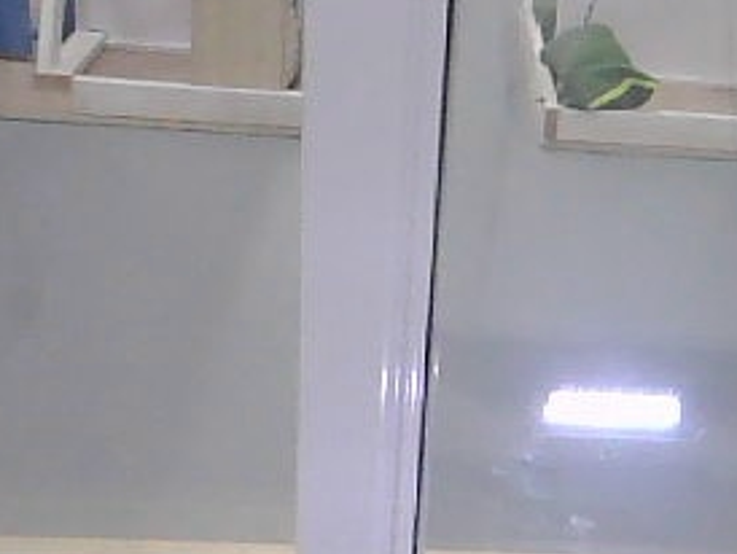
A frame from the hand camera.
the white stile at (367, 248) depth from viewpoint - 806 mm
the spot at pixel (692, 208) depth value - 803 mm
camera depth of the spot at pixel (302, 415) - 858 mm
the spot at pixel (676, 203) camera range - 803 mm
